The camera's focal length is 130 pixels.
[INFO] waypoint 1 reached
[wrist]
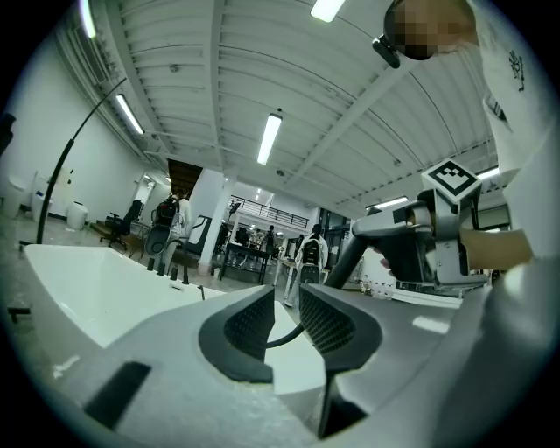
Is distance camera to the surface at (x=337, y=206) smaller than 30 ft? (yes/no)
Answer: Yes.
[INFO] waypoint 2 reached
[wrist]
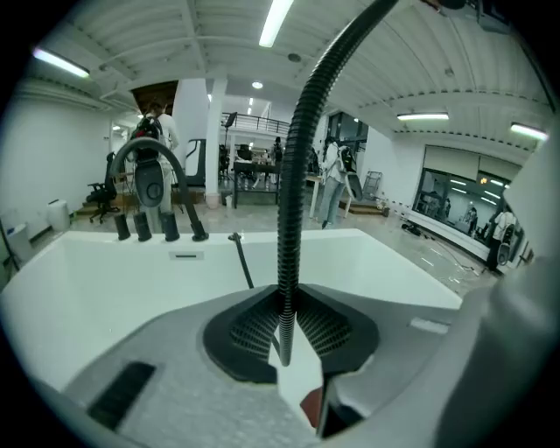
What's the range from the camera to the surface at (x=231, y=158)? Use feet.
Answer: Approx. 22.4 ft.
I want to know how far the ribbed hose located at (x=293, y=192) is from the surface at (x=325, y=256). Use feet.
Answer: Approx. 1.5 ft.
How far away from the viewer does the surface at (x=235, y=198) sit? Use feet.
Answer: Approx. 7.9 ft.
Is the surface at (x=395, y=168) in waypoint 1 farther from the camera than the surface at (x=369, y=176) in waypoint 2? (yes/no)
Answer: No.
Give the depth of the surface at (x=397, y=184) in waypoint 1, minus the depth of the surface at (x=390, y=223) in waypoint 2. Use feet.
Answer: -2.2 ft.
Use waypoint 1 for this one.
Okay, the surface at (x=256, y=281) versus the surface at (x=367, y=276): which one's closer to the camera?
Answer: The surface at (x=256, y=281).
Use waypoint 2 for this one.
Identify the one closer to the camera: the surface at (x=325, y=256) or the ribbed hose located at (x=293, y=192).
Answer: The ribbed hose located at (x=293, y=192).
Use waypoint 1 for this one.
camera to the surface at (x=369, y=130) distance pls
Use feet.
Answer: Approx. 5.1 ft.
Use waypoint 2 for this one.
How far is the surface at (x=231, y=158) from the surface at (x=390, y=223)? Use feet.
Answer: Approx. 25.8 ft.
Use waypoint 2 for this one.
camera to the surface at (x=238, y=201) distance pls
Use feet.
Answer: Approx. 9.2 ft.
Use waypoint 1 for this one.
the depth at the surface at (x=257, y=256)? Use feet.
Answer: Approx. 9.7 ft.
